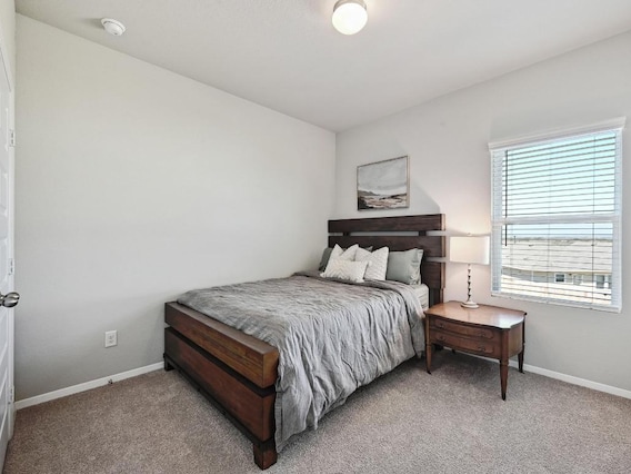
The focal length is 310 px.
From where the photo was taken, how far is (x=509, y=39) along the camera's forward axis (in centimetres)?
223

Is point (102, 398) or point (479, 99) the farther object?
point (479, 99)

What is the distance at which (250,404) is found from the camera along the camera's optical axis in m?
1.66

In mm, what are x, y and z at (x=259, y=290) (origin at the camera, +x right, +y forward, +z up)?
(-499, 2764, -483)

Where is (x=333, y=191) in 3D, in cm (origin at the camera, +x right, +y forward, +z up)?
(26, 432, 63)

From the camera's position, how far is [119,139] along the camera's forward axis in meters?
2.50

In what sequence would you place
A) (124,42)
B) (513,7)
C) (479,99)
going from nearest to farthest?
1. (513,7)
2. (124,42)
3. (479,99)

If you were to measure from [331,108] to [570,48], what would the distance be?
2.14 meters

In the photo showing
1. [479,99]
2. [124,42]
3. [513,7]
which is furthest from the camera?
[479,99]

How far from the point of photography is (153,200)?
8.77 feet

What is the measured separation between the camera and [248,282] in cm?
331

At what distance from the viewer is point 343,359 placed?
2.00 metres

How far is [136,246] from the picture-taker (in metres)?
2.58

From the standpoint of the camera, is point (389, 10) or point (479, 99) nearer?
point (389, 10)

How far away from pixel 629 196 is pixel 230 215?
3290mm

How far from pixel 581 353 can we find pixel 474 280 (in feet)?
3.03

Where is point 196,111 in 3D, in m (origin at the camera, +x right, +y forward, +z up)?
(-1.12, 2.93, 1.18)

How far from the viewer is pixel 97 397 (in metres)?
2.24

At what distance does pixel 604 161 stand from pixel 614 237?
1.85ft

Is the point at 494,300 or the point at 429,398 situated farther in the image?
the point at 494,300

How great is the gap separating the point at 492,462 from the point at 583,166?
2193 millimetres

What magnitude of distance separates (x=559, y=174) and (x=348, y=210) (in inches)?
90.5

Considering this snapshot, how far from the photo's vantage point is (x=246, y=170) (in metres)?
3.32
